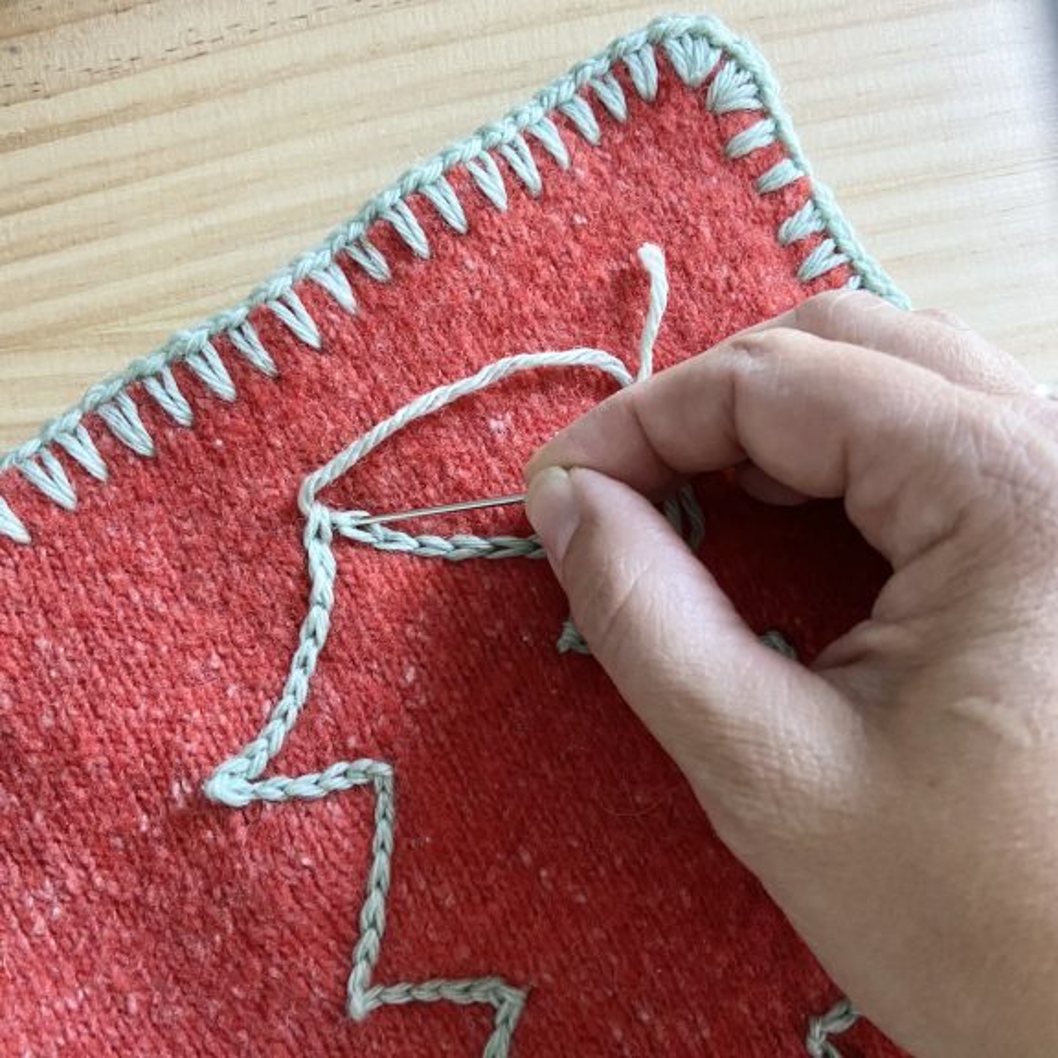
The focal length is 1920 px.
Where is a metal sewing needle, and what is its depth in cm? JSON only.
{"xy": [443, 509], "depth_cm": 30.6}
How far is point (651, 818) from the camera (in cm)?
30.1
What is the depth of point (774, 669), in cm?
26.6
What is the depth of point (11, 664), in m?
0.301
